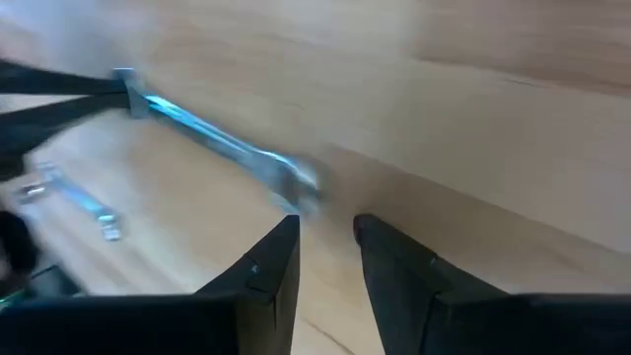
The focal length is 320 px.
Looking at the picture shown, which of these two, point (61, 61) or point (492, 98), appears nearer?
point (492, 98)

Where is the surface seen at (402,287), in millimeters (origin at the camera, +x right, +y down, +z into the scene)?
(20, 25, 72)

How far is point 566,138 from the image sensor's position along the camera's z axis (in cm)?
6.6

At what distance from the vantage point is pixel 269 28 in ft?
0.310

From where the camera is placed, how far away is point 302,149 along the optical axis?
10.4 centimetres

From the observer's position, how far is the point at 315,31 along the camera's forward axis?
87mm

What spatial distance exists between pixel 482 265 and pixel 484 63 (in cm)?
5.2

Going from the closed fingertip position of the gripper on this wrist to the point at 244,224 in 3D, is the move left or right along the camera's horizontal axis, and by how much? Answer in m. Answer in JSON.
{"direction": "left", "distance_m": 0.039}

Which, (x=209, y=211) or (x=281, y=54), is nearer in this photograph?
(x=281, y=54)

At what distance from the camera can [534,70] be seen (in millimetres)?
65

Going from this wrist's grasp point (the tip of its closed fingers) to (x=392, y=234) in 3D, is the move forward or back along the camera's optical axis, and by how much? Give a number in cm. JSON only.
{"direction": "back", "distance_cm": 2.1}

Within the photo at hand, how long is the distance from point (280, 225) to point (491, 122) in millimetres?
61

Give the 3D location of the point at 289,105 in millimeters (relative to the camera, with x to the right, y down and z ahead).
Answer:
(-8, -22, 101)

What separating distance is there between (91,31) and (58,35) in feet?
0.118

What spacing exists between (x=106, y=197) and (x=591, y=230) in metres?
0.230

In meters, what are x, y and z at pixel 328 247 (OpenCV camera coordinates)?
(0.005, 0.025, 0.114)

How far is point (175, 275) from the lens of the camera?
7.21 inches

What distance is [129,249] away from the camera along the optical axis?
207mm

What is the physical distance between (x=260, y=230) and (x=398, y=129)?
71 mm

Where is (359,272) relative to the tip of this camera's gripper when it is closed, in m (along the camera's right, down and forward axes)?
(0.005, 0.015, 0.001)

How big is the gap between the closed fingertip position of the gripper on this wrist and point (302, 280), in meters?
0.034

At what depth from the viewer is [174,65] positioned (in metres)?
0.119

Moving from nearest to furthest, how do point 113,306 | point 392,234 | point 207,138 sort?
point 113,306 → point 392,234 → point 207,138

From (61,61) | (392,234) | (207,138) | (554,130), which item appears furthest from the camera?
(61,61)

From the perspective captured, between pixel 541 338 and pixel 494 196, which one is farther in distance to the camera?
pixel 494 196

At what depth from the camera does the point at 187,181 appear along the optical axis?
142 millimetres

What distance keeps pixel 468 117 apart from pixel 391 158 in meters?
0.022
